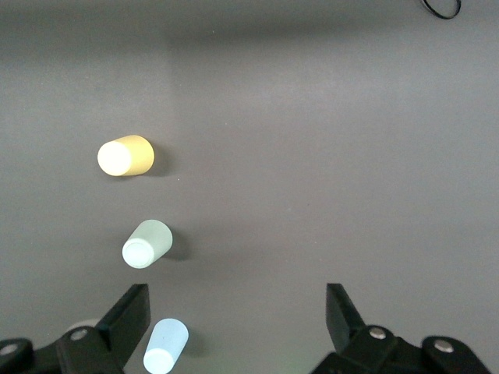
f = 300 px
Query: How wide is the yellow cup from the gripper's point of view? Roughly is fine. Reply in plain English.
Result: The yellow cup is roughly 6 centimetres across.
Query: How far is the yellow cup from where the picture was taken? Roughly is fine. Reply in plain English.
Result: The depth of the yellow cup is 50 centimetres.
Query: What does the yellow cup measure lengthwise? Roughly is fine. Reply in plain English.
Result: Physically, the yellow cup is about 10 centimetres in length.
